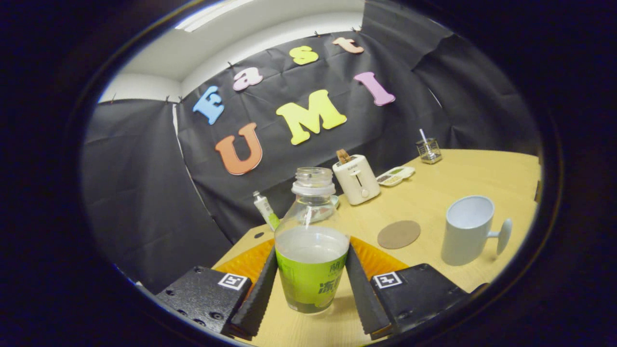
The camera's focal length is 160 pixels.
Which has the larger distance to the camera, the small tube seen at (265, 208) or the round brown coaster seen at (398, 234)?
the small tube
Who's farther from the camera here, the shallow dish seen at (395, 176) or the spot at (242, 71)?
the spot at (242, 71)
Is the spot at (394, 200) more remote from the camera than the orange ribbed mat seen at (250, 262)? Write 1 for yes and 0 for no.
1
Which would the camera see as farther away: the cream toaster seen at (356, 179) or the wooden table seen at (434, 193)?
the cream toaster
